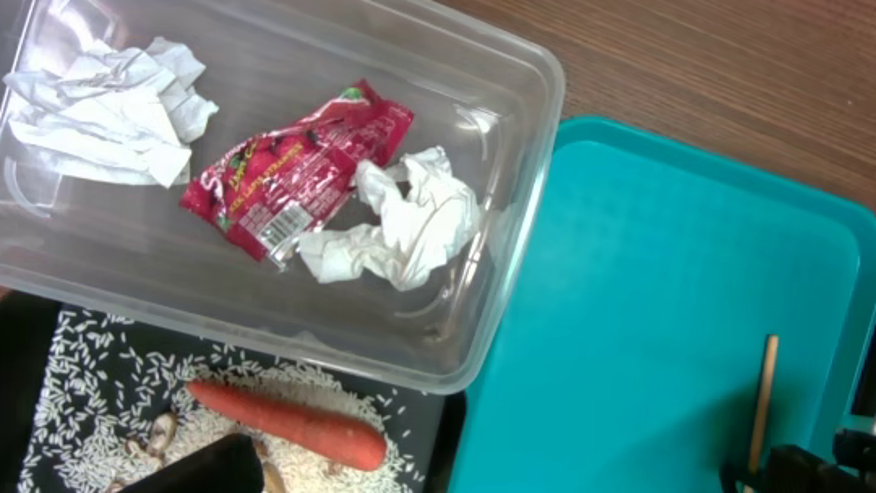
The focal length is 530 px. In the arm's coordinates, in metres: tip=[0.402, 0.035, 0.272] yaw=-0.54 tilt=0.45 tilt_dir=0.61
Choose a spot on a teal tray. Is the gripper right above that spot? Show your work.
Teal tray: pixel (696, 257)
Spot straight below the gripper: (434, 305)
Offset right in the picture ≈ 0.196 m
Offset up in the picture ≈ 0.035 m
Picture right, in the arm's axes = (cos(yaw), sin(yaw)) = (cos(-0.54), sin(-0.54)) = (0.858, -0.514)
Picture up, in the arm's axes = (-sin(yaw), cos(yaw)) = (0.514, 0.858)
Move = offset right × picture right + offset up × picture up = 0.196 × (0.858, -0.514) + 0.035 × (0.514, 0.858) = (0.186, -0.071) m
New position = tip + move = (0.402, 0.035) + (0.186, -0.071) = (0.588, -0.036) m
Distance to move = √(0.186² + (-0.071)²) = 0.199 m
Lined up (within 0.02 m)? 0.199 ≥ 0.02, so no
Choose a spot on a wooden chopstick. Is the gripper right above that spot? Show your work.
Wooden chopstick: pixel (772, 339)
Spot straight below the gripper: (434, 305)
Offset right in the picture ≈ 0.264 m
Offset up in the picture ≈ -0.030 m
Picture right, in the arm's axes = (cos(yaw), sin(yaw)) = (cos(-0.54), sin(-0.54)) = (0.858, -0.514)
Picture up, in the arm's axes = (-sin(yaw), cos(yaw)) = (0.514, 0.858)
Move = offset right × picture right + offset up × picture up = 0.264 × (0.858, -0.514) + (-0.030) × (0.514, 0.858) = (0.211, -0.161) m
New position = tip + move = (0.402, 0.035) + (0.211, -0.161) = (0.613, -0.126) m
Distance to move = √(0.211² + (-0.161)²) = 0.265 m
Lined up (within 0.02 m)? 0.265 ≥ 0.02, so no
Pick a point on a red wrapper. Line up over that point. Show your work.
Red wrapper: pixel (274, 188)
Spot straight below the gripper: (434, 305)
Offset right in the picture ≈ -0.098 m
Offset up in the picture ≈ 0.074 m
Picture right, in the arm's axes = (cos(yaw), sin(yaw)) = (cos(-0.54), sin(-0.54)) = (0.858, -0.514)
Picture up, in the arm's axes = (-sin(yaw), cos(yaw)) = (0.514, 0.858)
Move = offset right × picture right + offset up × picture up = -0.098 × (0.858, -0.514) + 0.074 × (0.514, 0.858) = (-0.046, 0.114) m
New position = tip + move = (0.402, 0.035) + (-0.046, 0.114) = (0.356, 0.149) m
Distance to move = √((-0.046)² + 0.114²) = 0.123 m
Lined up already (within 0.02 m)? 0.123 ≥ 0.02, so no
